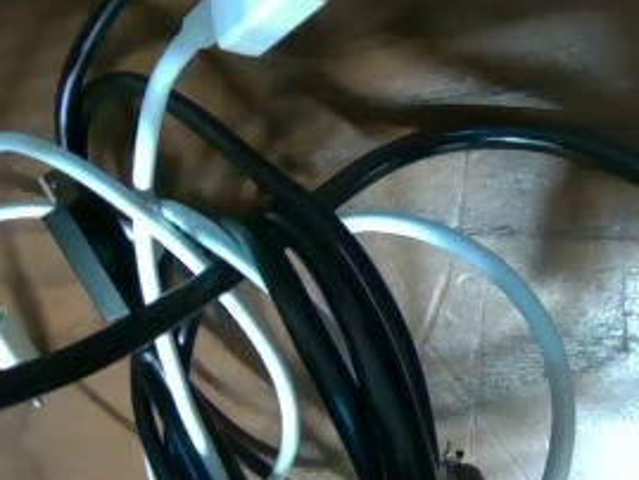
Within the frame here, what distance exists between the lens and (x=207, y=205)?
0.144 meters

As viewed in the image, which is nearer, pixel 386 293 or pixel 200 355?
pixel 386 293

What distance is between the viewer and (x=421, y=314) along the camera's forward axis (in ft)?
0.431

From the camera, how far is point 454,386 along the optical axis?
0.439 ft

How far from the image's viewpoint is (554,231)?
11.4 cm

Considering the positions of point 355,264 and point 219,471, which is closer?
point 355,264

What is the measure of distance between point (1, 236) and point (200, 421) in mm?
71

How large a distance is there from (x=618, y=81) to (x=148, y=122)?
0.069 m

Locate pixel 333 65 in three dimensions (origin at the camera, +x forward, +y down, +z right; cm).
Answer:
(12.2, -2.7, 0.3)

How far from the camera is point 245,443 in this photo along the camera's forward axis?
160 millimetres

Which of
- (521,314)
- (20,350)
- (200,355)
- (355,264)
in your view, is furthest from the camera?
(20,350)

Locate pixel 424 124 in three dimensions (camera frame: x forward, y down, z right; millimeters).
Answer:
(118, -18, 16)

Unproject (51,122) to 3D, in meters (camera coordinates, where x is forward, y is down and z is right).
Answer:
(0.156, -0.022, -0.051)

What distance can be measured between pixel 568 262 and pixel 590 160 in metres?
0.018

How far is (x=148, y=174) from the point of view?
12.5cm

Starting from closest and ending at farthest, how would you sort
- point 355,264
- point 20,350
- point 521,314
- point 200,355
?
point 355,264 < point 521,314 < point 200,355 < point 20,350

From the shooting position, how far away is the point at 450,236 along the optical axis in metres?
0.113

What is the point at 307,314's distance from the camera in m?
0.102

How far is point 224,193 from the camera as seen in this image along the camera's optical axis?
0.141m

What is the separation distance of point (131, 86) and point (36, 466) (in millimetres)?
119

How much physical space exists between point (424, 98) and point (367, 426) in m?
0.051

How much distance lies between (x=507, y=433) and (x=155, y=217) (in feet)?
0.229

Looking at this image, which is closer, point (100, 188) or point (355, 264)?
point (355, 264)
